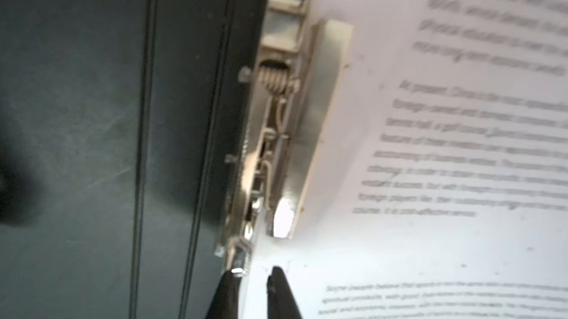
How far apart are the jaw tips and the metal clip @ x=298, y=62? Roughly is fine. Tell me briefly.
I'd put it at 69 mm.

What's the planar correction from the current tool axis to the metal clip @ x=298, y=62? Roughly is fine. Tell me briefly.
Go 14 mm right and 66 mm up.

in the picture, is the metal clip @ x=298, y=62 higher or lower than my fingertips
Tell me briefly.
The metal clip @ x=298, y=62 is higher in the picture.

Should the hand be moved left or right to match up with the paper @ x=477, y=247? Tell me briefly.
Looks like right.

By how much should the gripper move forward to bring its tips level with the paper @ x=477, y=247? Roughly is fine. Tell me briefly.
I'd say 22 mm.

